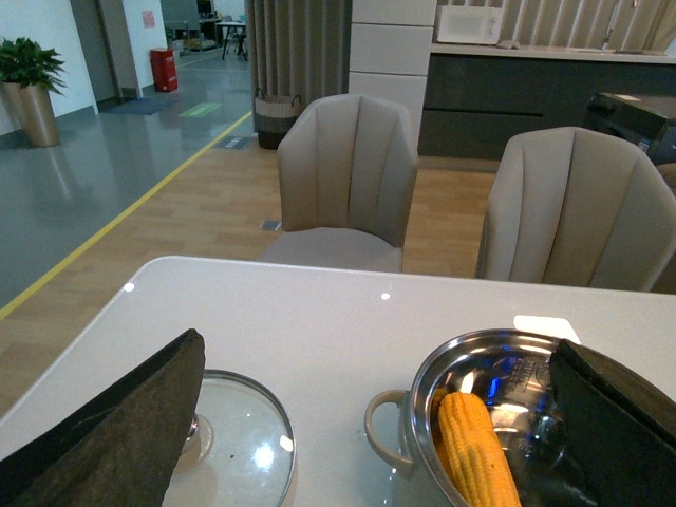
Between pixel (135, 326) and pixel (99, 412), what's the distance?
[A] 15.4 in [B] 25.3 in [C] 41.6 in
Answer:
B
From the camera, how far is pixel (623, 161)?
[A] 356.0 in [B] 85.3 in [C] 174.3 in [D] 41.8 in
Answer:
D
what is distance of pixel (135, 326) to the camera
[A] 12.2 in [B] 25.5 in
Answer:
B
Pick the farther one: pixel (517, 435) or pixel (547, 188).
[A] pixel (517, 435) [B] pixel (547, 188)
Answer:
B
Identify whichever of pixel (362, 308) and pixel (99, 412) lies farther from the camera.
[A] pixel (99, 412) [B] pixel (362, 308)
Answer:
B
